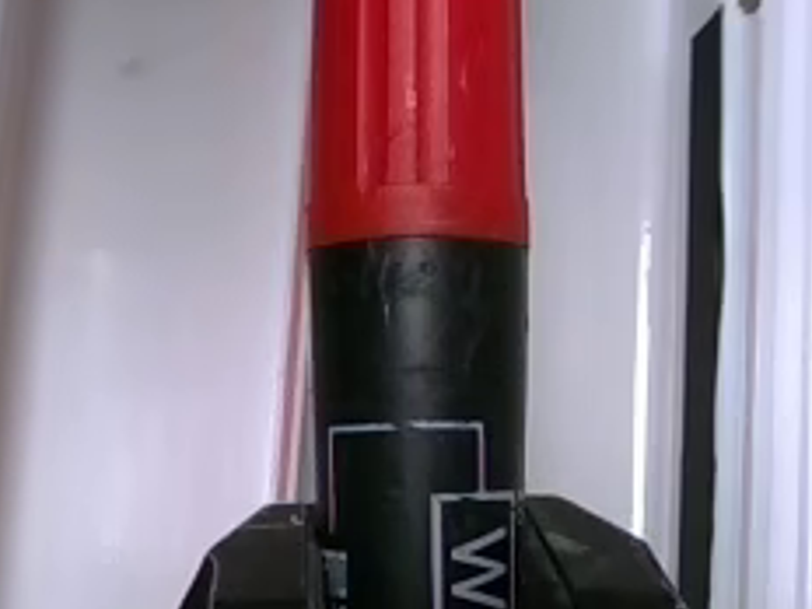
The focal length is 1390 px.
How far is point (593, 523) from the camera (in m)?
0.11
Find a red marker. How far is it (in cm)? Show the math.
Pixel: (418, 50)
Edges: (321, 485), (520, 484)
Size in the image = sqrt((520 - 321)^2 + (485 - 484)^2) = 199 px
Real size ≈ 1.6 cm
Depth = focal length * real size / size in the image = 1390 * 1.6 / 199 = 11.2 cm
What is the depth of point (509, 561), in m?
0.11
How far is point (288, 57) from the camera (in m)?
0.17
